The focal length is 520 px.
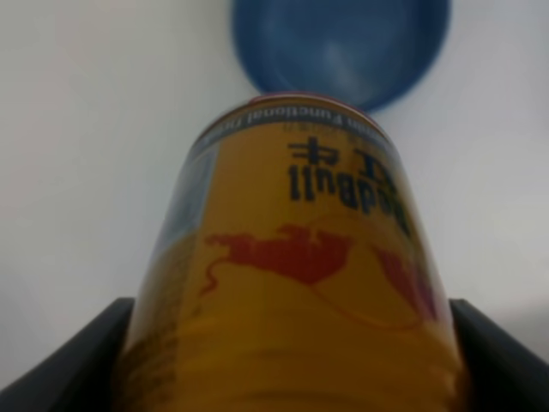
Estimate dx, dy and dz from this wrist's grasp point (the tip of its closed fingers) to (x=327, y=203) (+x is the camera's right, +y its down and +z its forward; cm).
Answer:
(0.6, -3.0, -3.0)

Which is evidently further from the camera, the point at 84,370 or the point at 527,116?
the point at 527,116

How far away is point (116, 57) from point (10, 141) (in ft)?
0.300

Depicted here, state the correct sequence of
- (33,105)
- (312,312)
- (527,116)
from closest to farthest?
1. (312,312)
2. (527,116)
3. (33,105)

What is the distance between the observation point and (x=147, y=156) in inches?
13.57

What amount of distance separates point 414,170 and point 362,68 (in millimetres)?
72

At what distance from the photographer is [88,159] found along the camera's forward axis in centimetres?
35.0

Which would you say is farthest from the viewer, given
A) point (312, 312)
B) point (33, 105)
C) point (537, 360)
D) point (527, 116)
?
point (33, 105)

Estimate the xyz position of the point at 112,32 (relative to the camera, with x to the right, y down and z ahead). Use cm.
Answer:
(-10.8, -11.6, 34.9)

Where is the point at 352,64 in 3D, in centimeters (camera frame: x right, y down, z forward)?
(4.7, -8.9, 32.9)

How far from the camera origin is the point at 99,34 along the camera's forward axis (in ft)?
1.149

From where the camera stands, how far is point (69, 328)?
1.155ft

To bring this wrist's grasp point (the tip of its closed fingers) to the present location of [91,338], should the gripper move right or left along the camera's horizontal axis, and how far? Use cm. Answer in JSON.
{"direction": "left", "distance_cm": 3.6}

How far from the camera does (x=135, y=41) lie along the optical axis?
347mm

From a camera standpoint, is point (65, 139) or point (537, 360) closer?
point (537, 360)

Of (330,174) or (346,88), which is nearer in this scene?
(330,174)

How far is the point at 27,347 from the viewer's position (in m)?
0.357

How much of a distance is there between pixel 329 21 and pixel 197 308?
11.38 inches

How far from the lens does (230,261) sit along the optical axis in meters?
0.081

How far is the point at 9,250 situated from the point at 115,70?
14.1 centimetres

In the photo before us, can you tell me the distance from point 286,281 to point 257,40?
0.913 ft

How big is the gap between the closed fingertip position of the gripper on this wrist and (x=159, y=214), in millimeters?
238

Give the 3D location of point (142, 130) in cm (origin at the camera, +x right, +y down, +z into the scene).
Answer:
(-8.8, -5.0, 34.5)

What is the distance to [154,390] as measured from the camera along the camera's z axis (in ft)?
0.235

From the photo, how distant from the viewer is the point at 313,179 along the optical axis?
0.312 ft

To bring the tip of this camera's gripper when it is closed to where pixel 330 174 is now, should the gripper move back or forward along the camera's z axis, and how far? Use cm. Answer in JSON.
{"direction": "back", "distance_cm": 2.3}
